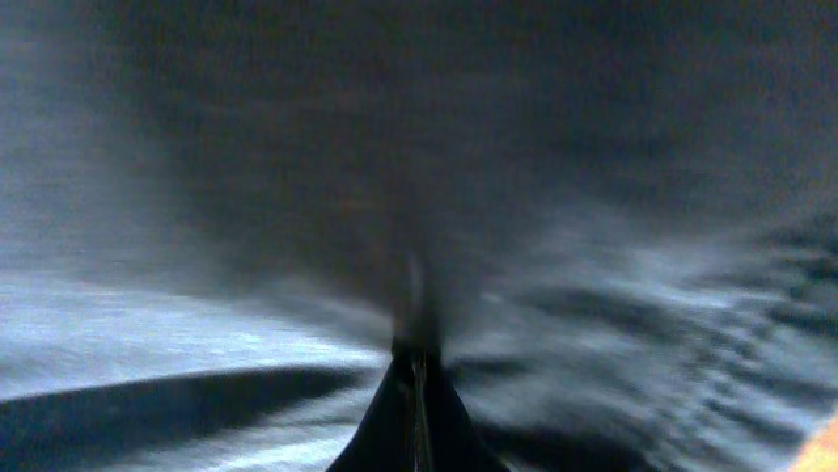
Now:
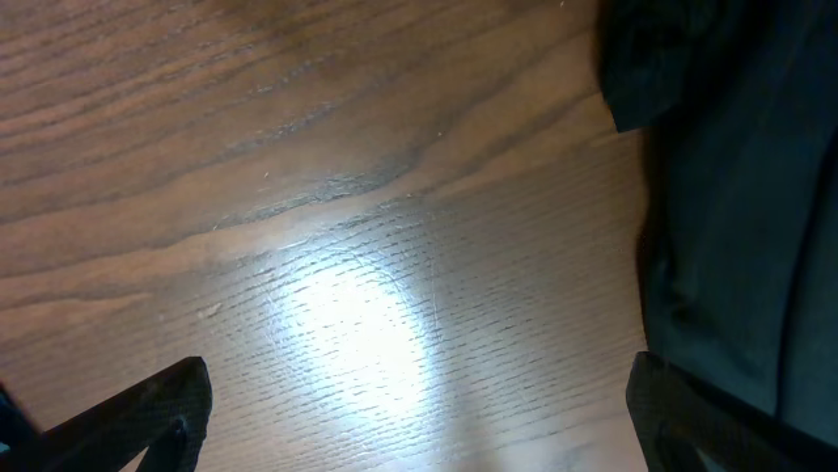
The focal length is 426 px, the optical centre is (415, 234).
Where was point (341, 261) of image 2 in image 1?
out of view
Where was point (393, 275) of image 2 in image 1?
out of view
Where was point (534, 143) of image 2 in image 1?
out of view
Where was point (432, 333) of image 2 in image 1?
out of view
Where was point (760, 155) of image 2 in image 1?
out of view
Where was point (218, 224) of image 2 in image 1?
out of view
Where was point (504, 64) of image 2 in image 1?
out of view
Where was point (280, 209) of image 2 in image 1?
out of view
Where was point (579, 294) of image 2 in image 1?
out of view
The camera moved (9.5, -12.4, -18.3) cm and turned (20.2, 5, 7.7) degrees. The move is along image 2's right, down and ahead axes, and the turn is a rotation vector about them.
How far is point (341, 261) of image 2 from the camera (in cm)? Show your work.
Match in image 1: out of view, so can't triangulate
Depth by eye ≈ 20.1 cm
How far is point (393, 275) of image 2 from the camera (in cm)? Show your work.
Match in image 1: out of view, so can't triangulate
Depth by eye ≈ 20.6 cm
